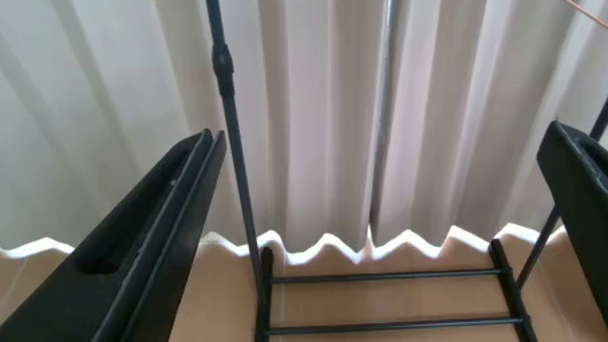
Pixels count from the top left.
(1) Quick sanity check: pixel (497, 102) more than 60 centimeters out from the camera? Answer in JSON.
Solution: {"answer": true}
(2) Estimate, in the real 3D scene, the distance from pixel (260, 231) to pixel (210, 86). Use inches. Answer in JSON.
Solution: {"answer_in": 21.9}
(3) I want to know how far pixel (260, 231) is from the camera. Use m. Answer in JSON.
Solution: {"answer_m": 1.426}
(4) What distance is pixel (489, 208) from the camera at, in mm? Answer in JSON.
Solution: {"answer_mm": 1328}
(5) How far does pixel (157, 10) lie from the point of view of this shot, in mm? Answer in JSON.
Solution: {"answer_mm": 909}
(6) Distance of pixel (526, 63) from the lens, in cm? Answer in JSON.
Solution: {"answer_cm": 97.3}
